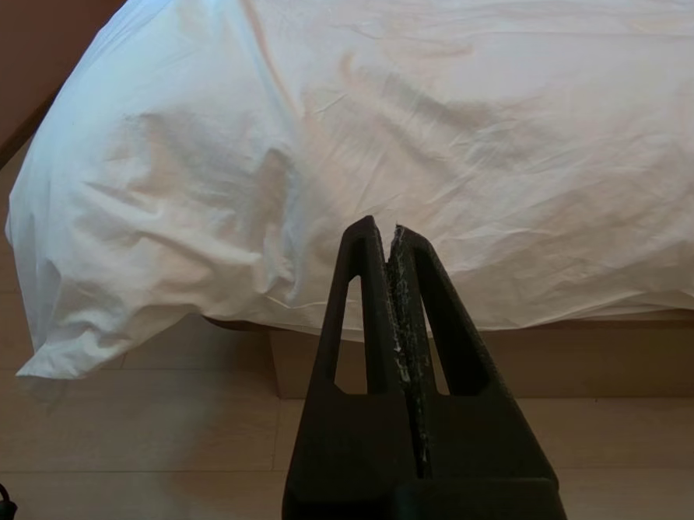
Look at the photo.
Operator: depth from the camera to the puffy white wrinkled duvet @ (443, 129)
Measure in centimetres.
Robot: approx. 47.1 centimeters
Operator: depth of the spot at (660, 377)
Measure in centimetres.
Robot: approx. 86.4 centimeters
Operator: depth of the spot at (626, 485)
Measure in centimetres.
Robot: approx. 81.2 centimeters
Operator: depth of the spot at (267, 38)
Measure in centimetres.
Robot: approx. 50.3 centimeters
